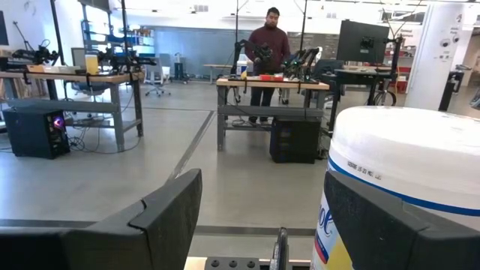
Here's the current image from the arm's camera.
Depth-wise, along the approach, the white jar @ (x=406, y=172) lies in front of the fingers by 17 mm.
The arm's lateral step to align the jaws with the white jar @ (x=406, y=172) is 76 mm to the right.
